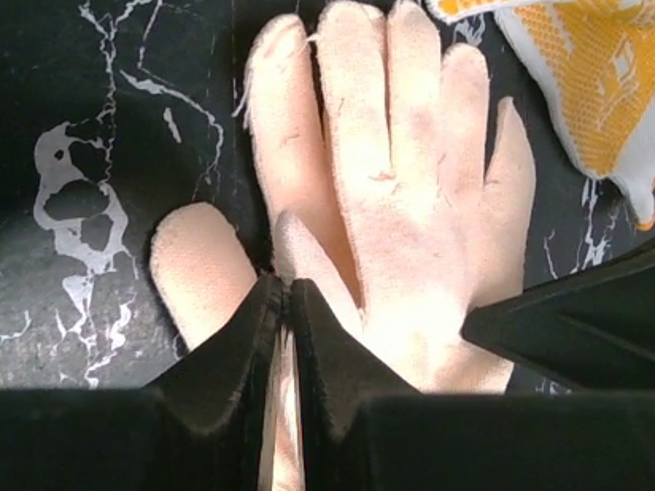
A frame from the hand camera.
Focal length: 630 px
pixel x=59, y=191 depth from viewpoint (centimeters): 16.2
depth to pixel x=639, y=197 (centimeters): 38.4
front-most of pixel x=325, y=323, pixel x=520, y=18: pixel x=325, y=323
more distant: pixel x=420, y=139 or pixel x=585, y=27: pixel x=585, y=27
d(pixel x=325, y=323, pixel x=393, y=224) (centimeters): 11.9
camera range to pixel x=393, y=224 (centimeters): 22.5
